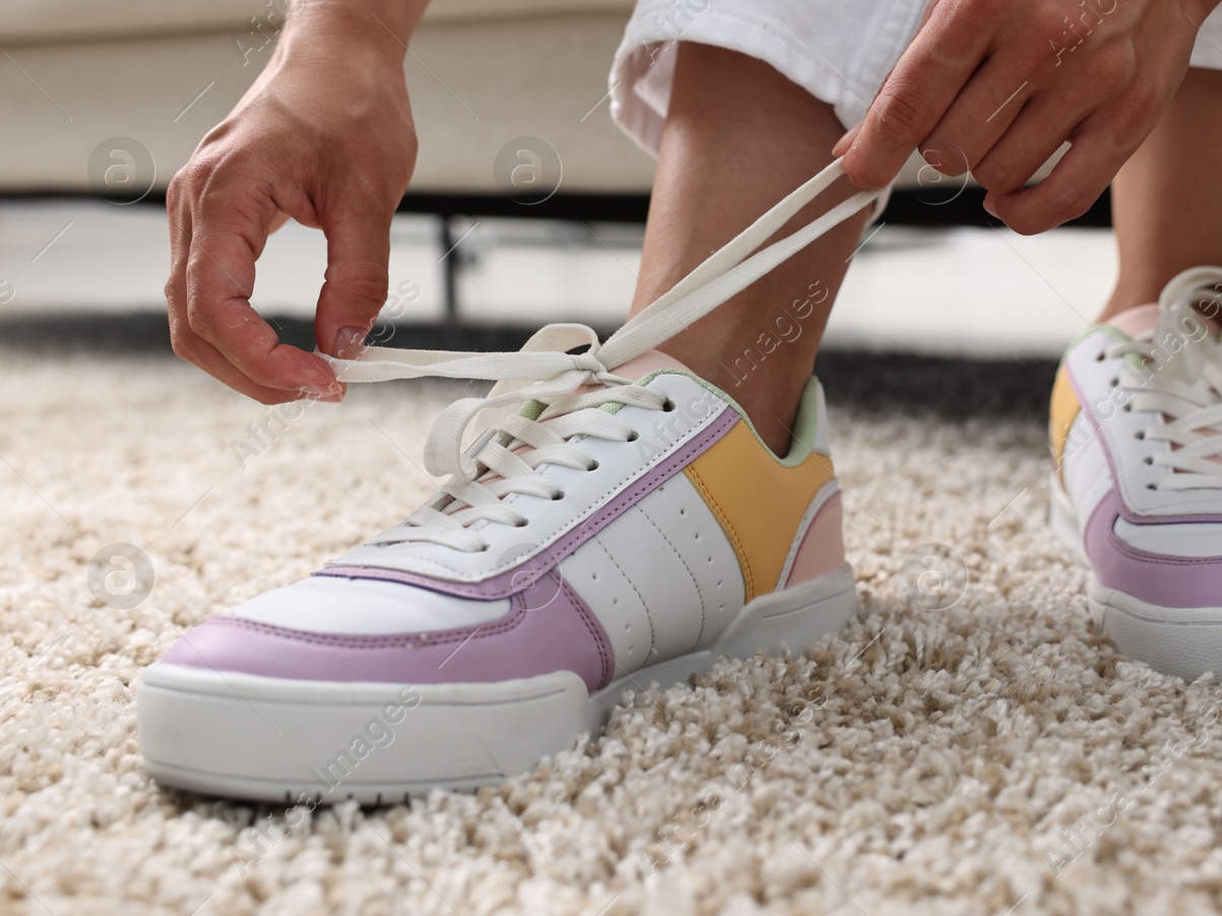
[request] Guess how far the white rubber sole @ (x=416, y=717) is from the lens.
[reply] approximately 476mm
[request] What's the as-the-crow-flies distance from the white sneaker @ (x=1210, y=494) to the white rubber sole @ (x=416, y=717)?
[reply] approximately 318mm
